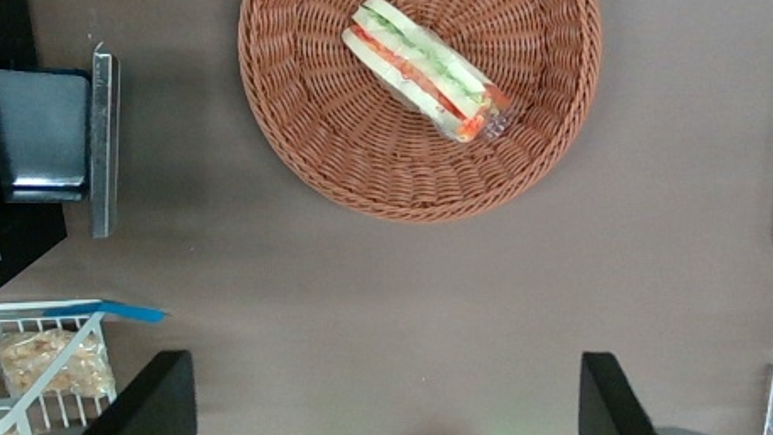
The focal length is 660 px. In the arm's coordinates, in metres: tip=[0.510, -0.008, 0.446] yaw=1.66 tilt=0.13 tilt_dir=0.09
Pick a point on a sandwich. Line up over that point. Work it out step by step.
Sandwich: pixel (423, 68)
Spot straight below the gripper: (421, 90)
Gap right in the image ~ 0.001 m
Gap up in the image ~ 0.015 m
Image right, in the arm's axes = (cos(yaw), sin(yaw)) = (cos(1.66), sin(1.66)) = (-0.089, 0.996)
Image up, in the arm's axes = (-sin(yaw), cos(yaw)) = (-0.996, -0.089)
Move = gap right * image right + gap up * image up = 0.001 * (-0.089, 0.996) + 0.015 * (-0.996, -0.089) = (-0.015, 0.000) m
Target = tip + move = (0.510, -0.008) + (-0.015, 0.000) = (0.495, -0.008) m
Distance to move = sqrt((-0.015)**2 + 0.000**2) = 0.015 m
Lined up before the move (within 0.02 m)? 0.015 < 0.02, so yes
